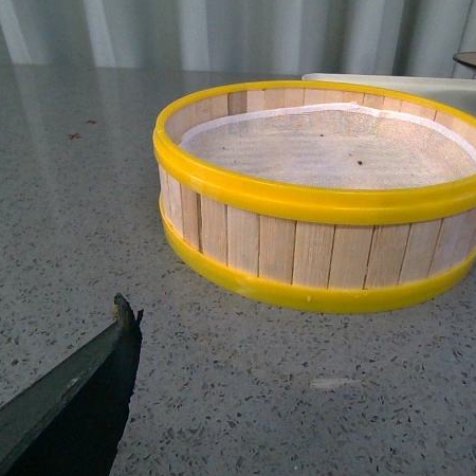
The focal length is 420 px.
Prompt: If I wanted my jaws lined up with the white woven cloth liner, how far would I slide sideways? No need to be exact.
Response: 45 mm right

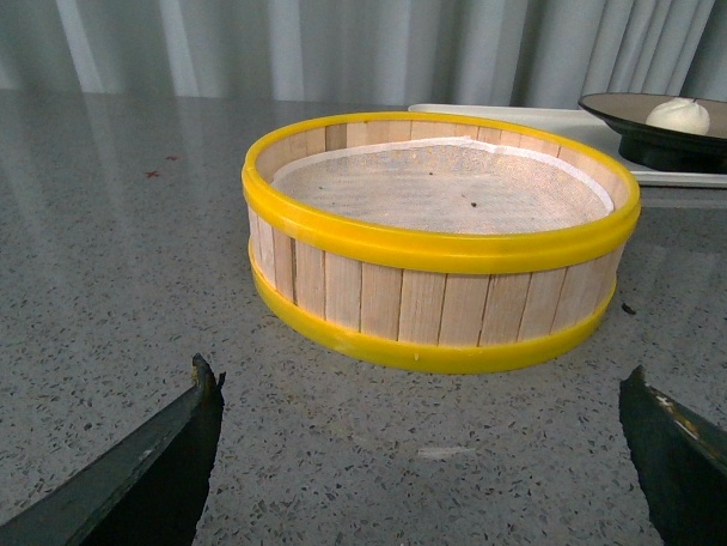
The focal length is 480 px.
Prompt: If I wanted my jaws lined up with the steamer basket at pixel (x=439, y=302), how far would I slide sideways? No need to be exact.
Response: 18 mm right

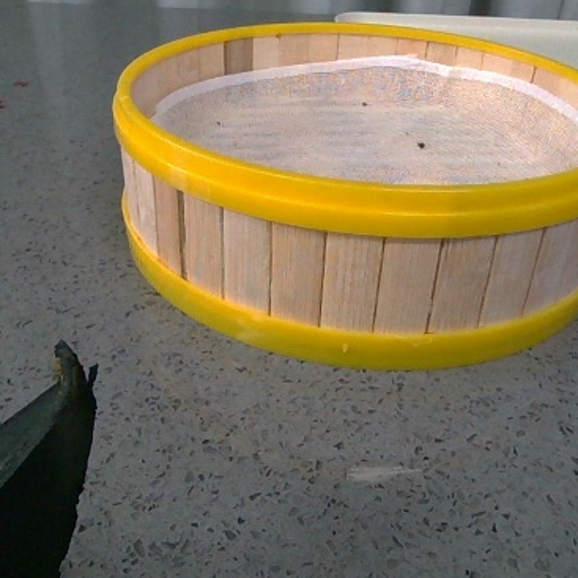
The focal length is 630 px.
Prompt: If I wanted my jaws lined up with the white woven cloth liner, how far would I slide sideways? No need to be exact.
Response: 47 mm right

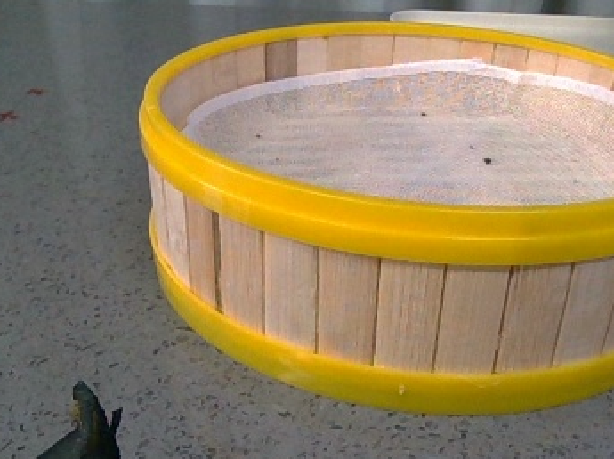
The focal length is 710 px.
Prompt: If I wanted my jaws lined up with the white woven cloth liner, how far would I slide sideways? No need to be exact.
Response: 49 mm right

